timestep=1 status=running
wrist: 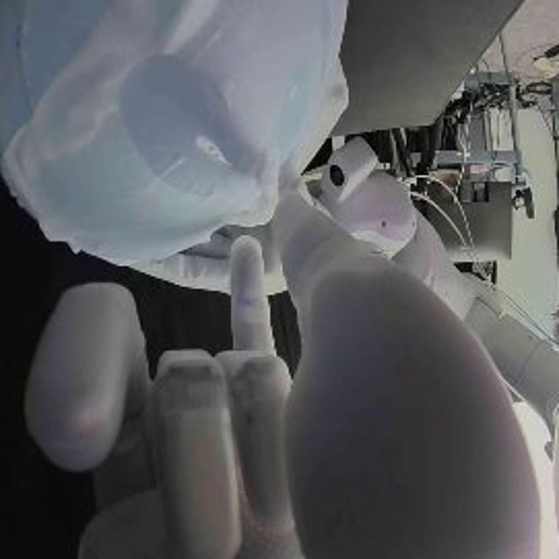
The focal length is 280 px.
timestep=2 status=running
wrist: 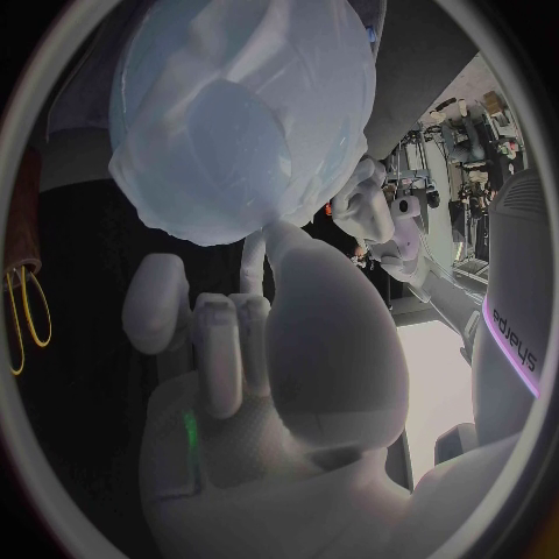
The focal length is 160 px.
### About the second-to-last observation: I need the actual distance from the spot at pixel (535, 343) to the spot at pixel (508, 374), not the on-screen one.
I'd say 64 mm.

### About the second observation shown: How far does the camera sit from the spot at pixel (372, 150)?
Approximately 387 mm.

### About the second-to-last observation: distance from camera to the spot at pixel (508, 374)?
The camera is 327 mm from the spot at pixel (508, 374).

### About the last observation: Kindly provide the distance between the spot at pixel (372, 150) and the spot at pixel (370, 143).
Around 54 mm.

